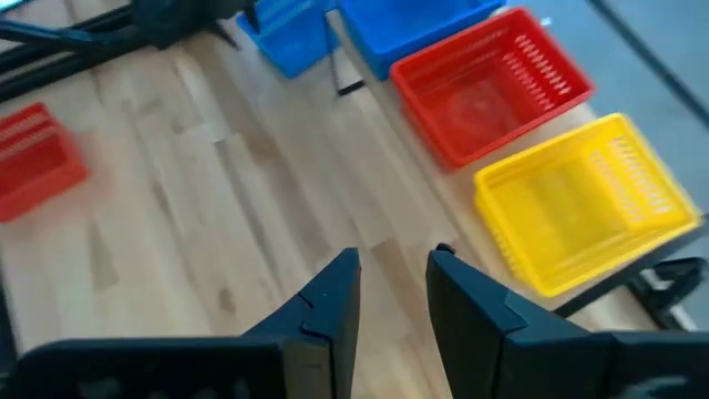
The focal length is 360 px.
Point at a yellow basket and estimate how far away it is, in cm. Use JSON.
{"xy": [582, 201], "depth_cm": 34.6}
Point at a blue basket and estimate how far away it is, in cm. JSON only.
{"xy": [394, 27], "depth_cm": 42.1}
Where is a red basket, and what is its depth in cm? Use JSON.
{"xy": [493, 81], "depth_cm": 39.4}
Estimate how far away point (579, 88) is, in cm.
32.3
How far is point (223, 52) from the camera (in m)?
0.594
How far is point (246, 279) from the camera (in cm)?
47.2
